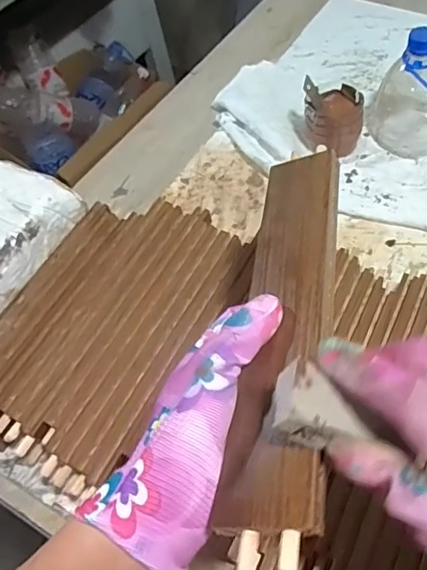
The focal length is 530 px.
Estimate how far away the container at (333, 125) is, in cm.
64.2
